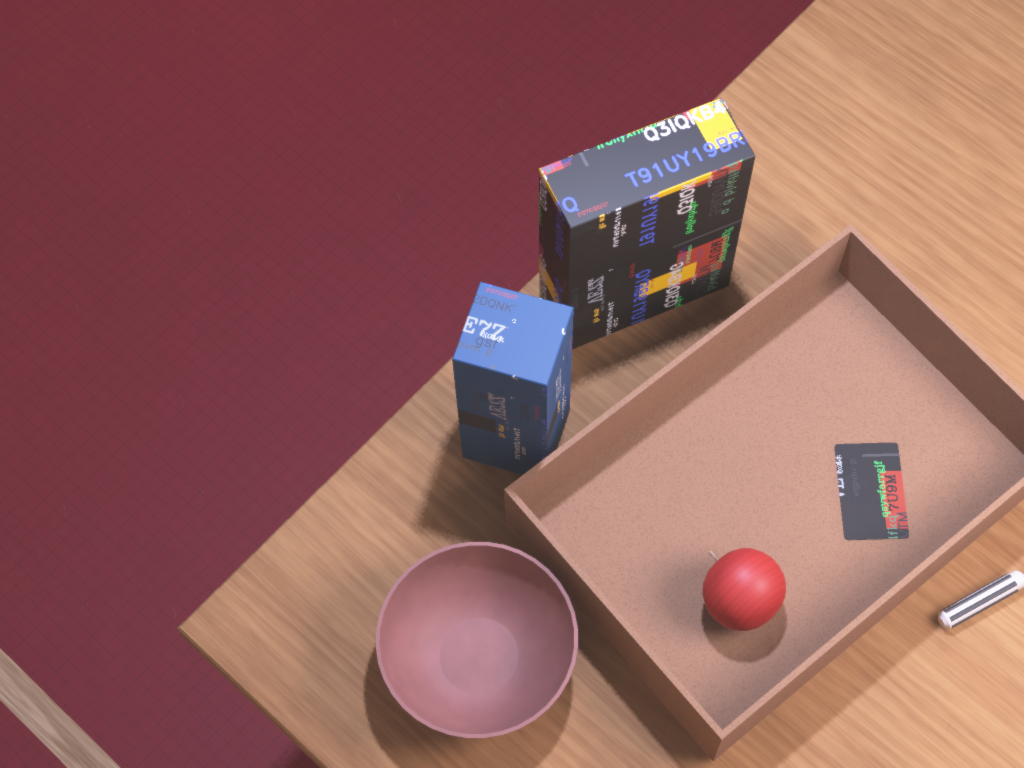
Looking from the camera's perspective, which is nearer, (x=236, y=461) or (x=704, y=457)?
(x=704, y=457)

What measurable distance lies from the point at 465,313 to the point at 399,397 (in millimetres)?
141

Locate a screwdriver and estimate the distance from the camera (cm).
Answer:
(981, 599), 145.6 cm

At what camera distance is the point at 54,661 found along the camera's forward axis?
210.4cm

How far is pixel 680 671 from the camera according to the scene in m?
1.449

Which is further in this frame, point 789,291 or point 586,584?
point 789,291

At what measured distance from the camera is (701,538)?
1495mm

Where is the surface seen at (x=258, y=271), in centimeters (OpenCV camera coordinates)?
(-32.5, -14.4, 231.2)

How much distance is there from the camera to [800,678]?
139.8cm

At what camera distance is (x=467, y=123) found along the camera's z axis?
239.9 centimetres

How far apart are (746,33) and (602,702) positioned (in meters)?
1.270

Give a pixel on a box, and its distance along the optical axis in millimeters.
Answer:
(643,220), 1409 millimeters

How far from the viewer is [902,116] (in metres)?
1.664

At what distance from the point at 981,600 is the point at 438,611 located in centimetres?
44.0

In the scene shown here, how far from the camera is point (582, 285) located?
4.809ft

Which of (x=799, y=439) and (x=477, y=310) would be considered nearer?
(x=477, y=310)

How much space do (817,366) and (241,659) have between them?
1.798 feet

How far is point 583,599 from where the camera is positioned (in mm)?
1447

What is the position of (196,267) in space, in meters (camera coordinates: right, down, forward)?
(-0.406, -0.150, 2.316)
